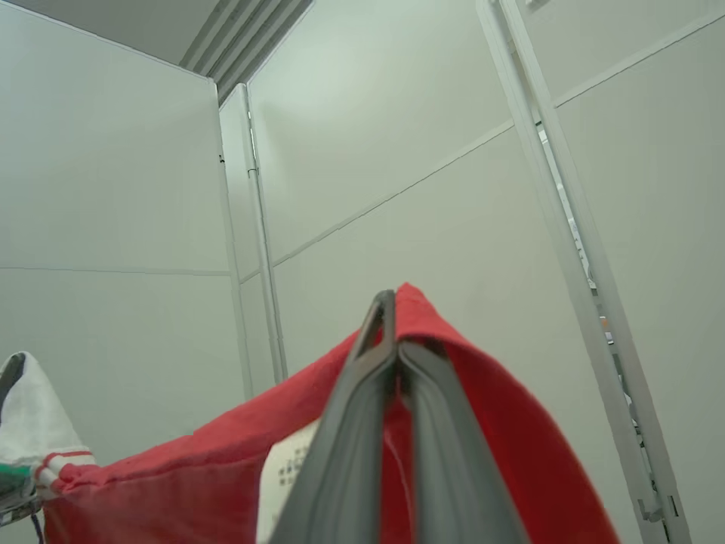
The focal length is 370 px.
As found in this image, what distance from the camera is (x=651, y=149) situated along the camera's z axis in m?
0.498

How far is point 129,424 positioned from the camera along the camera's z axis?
80.0cm

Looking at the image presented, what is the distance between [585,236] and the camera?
0.554m

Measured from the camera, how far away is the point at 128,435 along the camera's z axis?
79.2cm

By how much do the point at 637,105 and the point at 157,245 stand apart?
1.018m

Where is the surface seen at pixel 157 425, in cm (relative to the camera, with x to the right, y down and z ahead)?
(-45.5, 34.0, 83.9)

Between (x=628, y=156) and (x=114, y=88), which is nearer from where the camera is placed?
(x=628, y=156)

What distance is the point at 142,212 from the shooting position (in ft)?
3.042

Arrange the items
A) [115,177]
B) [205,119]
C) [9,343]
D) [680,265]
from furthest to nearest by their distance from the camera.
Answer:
[205,119] → [115,177] → [9,343] → [680,265]

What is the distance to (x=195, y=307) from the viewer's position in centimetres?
96.6

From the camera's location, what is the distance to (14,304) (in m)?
0.720

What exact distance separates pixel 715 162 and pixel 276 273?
3.194 ft

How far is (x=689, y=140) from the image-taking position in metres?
0.469

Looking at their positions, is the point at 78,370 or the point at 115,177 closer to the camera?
the point at 78,370

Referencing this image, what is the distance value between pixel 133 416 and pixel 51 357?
0.197 meters

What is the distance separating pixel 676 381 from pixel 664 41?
0.485 m

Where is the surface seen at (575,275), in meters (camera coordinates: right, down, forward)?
(0.335, 0.006, 0.565)
